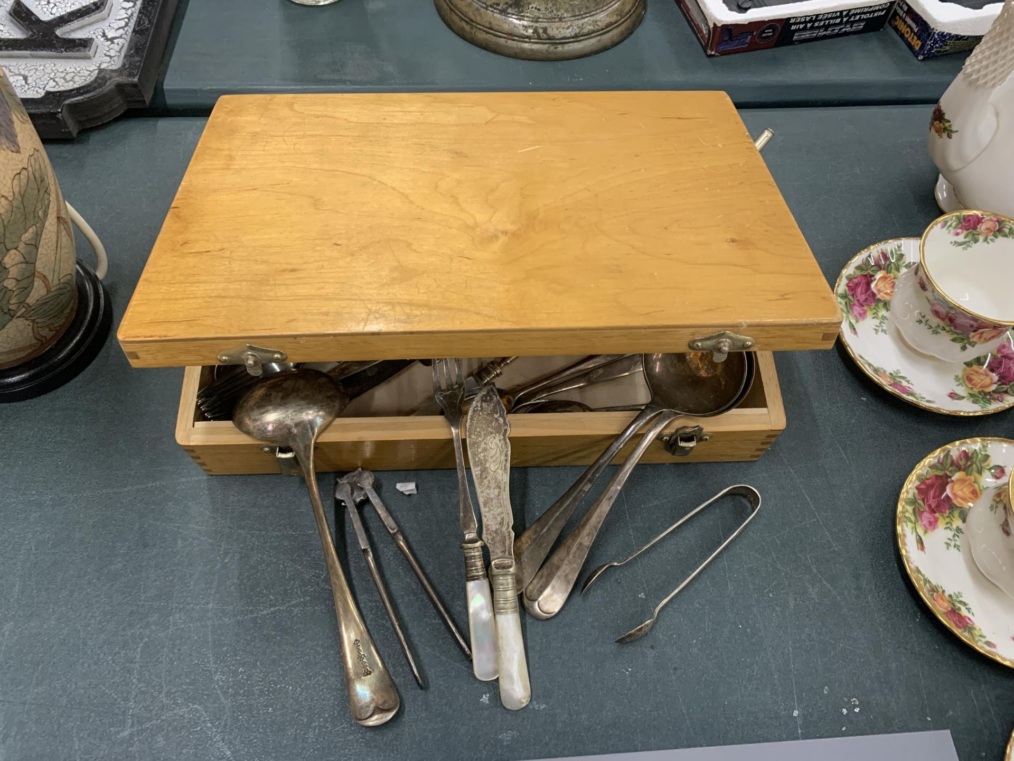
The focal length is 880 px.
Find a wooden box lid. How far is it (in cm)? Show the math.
Position in the image: (473, 229)
Edge pixels: (159, 234), (793, 224)
Size in the image = sqrt((793 - 159)^2 + (234 - 224)^2) = 634 px
Actual size ≈ 32.9 cm
Distance = focal length * actual size / size in the image = 880 * 32.9 / 634 = 45.7 cm
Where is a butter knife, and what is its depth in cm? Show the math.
Position in the image: (500, 538)
Edge pixels: (485, 389), (515, 708)
Size in the image = sqrt((515 - 485)^2 + (708 - 389)^2) = 320 px
Actual size ≈ 16.6 cm
Distance = focal length * actual size / size in the image = 880 * 16.6 / 320 = 45.7 cm
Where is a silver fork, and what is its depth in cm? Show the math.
Position in the image: (469, 525)
Edge pixels: (445, 360), (488, 680)
Size in the image = sqrt((488 - 445)^2 + (680 - 360)^2) = 323 px
Actual size ≈ 16.2 cm
Distance = focal length * actual size / size in the image = 880 * 16.2 / 323 = 44.1 cm
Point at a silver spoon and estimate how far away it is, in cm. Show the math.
Position in the image: (299, 430)
Edge pixels: (281, 372), (378, 723)
Size in the image = sqrt((378 - 281)^2 + (723 - 372)^2) = 364 px
Actual size ≈ 19.6 cm
Distance = focal length * actual size / size in the image = 880 * 19.6 / 364 = 47.4 cm
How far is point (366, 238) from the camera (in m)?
0.46
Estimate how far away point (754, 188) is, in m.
0.48
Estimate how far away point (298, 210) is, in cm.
46.6
